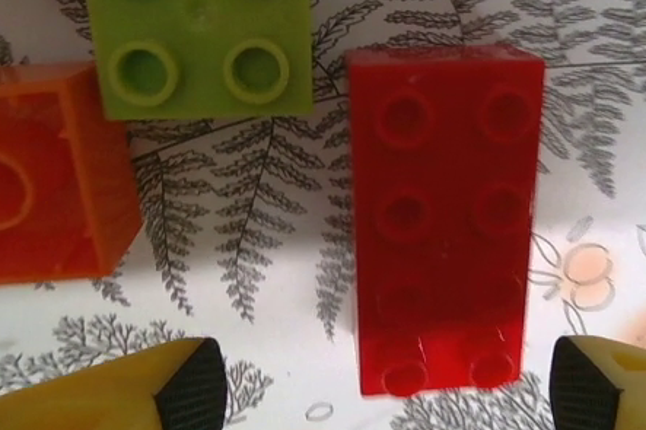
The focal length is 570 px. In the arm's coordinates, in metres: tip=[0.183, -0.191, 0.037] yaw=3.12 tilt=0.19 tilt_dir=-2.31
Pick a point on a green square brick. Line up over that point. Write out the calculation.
Green square brick: at (199, 2)
Where the gripper would land: (380, 331)
Error right in the picture ≈ -0.025 m
Error up in the picture ≈ 0.058 m
Picture right, in the arm's axes = (cos(yaw), sin(yaw)) = (cos(3.12), sin(3.12)) = (-1.000, 0.022)
Picture up, in the arm's axes = (-sin(yaw), cos(yaw)) = (-0.022, -1.000)
Move = error right · picture right + error up · picture up = -0.025 · (-1.000, 0.022) + 0.058 · (-0.022, -1.000) = (0.024, -0.059) m
Target = tip + move = (0.183, -0.191) + (0.024, -0.059) = (0.207, -0.250) m
Length of the move = √(0.024² + (-0.059)²) = 0.064 m
Lined up already (within 0.02 m)? 0.064 ≥ 0.02, so no
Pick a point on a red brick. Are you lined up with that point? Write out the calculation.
Red brick: at (445, 213)
Where the gripper would land: (380, 331)
Error right in the picture ≈ 0.012 m
Error up in the picture ≈ 0.022 m
Picture right, in the arm's axes = (cos(yaw), sin(yaw)) = (cos(3.12), sin(3.12)) = (-1.000, 0.022)
Picture up, in the arm's axes = (-sin(yaw), cos(yaw)) = (-0.022, -1.000)
Move = error right · picture right + error up · picture up = 0.012 · (-1.000, 0.022) + 0.022 · (-0.022, -1.000) = (-0.012, -0.022) m
Target = tip + move = (0.183, -0.191) + (-0.012, -0.022) = (0.171, -0.213) m
Length of the move = √((-0.012)² + (-0.022)²) = 0.025 m
Lined up (within 0.02 m)? 0.025 ≥ 0.02, so no
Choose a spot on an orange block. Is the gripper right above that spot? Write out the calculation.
Orange block: at (6, 177)
Where the gripper would land: (380, 331)
Error right in the picture ≈ -0.058 m
Error up in the picture ≈ 0.033 m
Picture right, in the arm's axes = (cos(yaw), sin(yaw)) = (cos(3.12), sin(3.12)) = (-1.000, 0.022)
Picture up, in the arm's axes = (-sin(yaw), cos(yaw)) = (-0.022, -1.000)
Move = error right · picture right + error up · picture up = -0.058 · (-1.000, 0.022) + 0.033 · (-0.022, -1.000) = (0.057, -0.034) m
Target = tip + move = (0.183, -0.191) + (0.057, -0.034) = (0.240, -0.225) m
Length of the move = √(0.057² + (-0.034)²) = 0.066 m
Lined up (within 0.02 m)? 0.066 ≥ 0.02, so no
